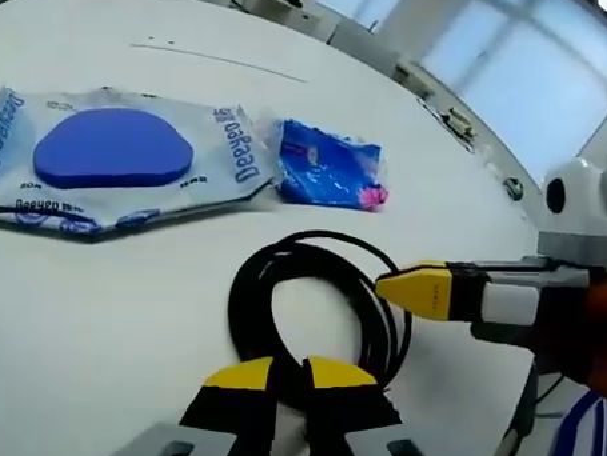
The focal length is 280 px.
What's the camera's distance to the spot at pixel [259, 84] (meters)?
Roughly 0.334 meters.
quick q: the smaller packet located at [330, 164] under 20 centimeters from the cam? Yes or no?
no
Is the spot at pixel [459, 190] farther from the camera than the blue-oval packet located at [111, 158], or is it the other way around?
It's the spot at pixel [459, 190].
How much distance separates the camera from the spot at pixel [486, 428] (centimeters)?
About 16.4 centimeters from the camera.
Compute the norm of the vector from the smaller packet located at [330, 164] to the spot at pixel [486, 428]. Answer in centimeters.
Around 29.3 centimeters, point to point.
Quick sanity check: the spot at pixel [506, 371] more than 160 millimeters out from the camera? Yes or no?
yes
